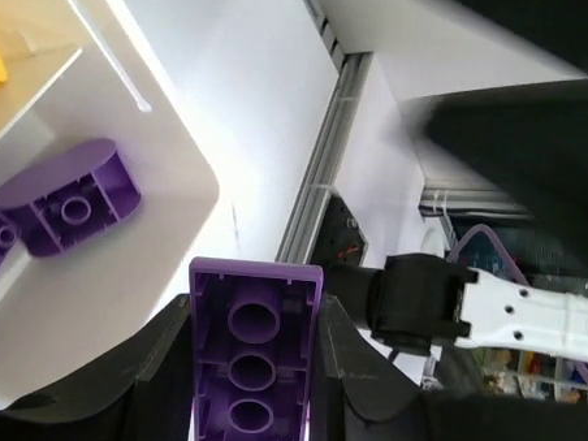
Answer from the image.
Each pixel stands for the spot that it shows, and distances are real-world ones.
Question: Find the distance between the spot at pixel (x=77, y=321) and the spot at pixel (x=311, y=241).
Answer: 31.0 cm

Question: Between the spot at pixel (x=102, y=20) and the spot at pixel (x=116, y=33), what's the distance?
Answer: 0.7 cm

Question: What's the camera's distance to the spot at pixel (x=116, y=33)?
Answer: 19.7 cm

Question: Please tell me the depth of the spot at pixel (x=43, y=269) as seen from the camera.
Answer: 25.2 cm

